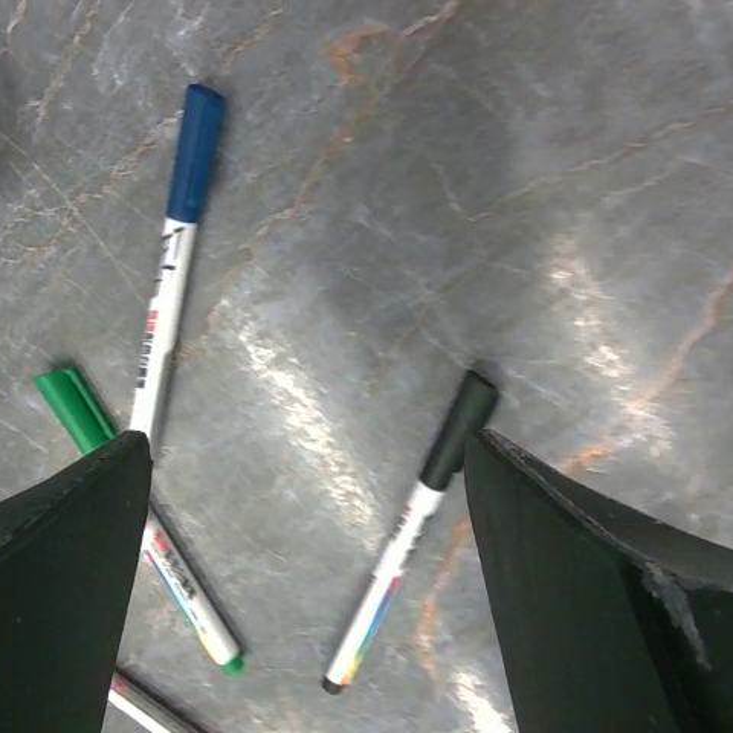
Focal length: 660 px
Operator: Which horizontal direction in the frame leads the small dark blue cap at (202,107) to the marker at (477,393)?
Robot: right
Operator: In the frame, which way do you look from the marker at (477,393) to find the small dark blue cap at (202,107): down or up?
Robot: up
